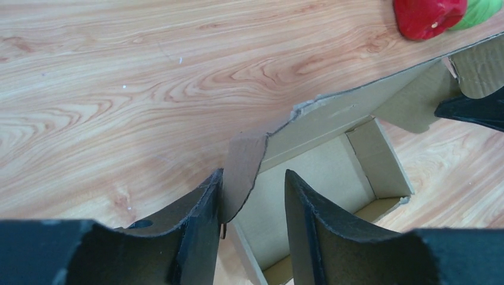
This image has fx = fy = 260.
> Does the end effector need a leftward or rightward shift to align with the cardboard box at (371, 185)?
right
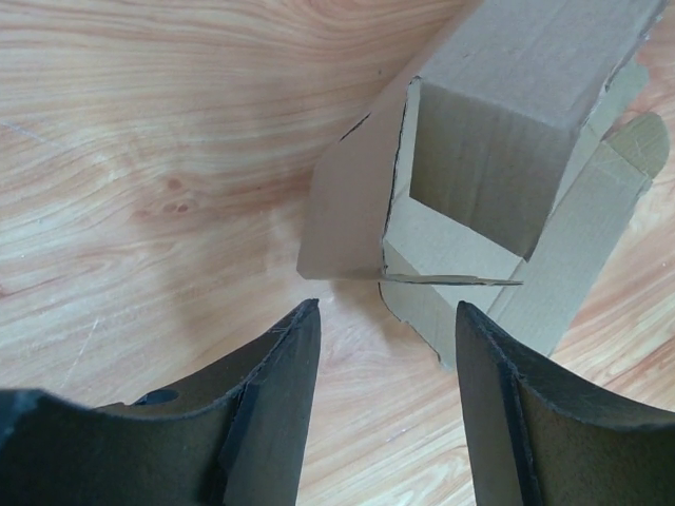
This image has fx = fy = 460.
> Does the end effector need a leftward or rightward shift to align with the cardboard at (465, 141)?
right
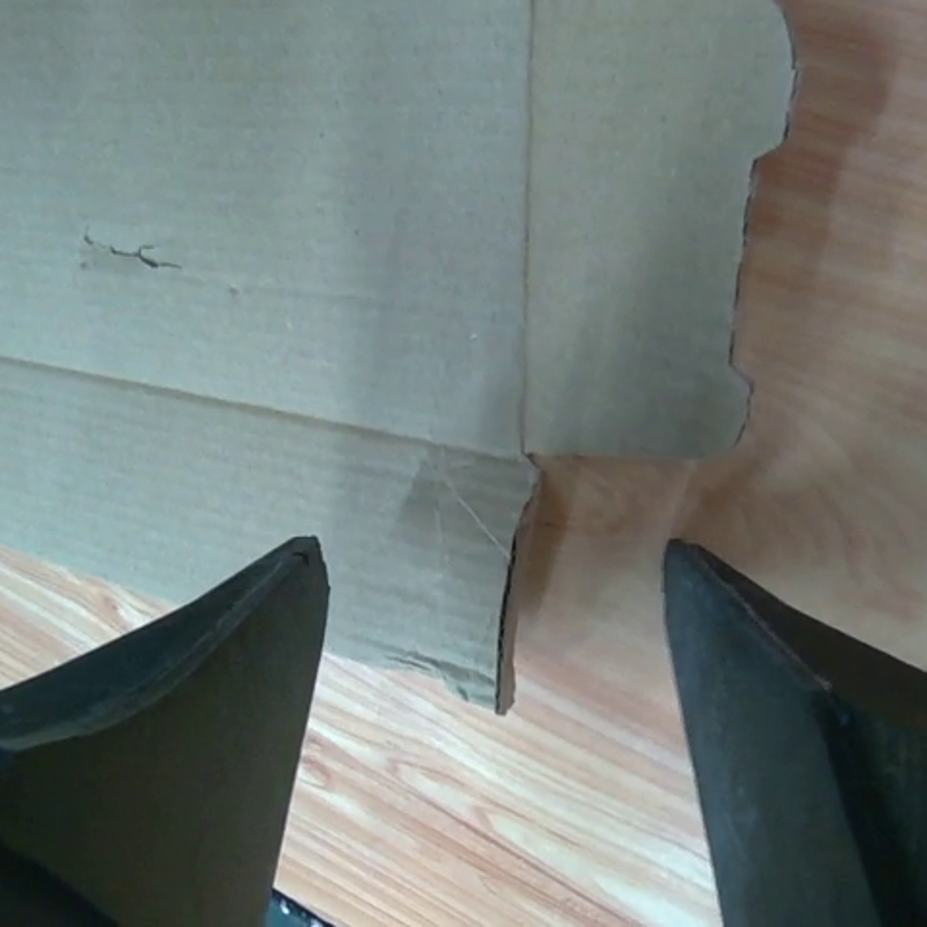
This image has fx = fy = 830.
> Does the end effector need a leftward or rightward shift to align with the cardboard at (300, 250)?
left
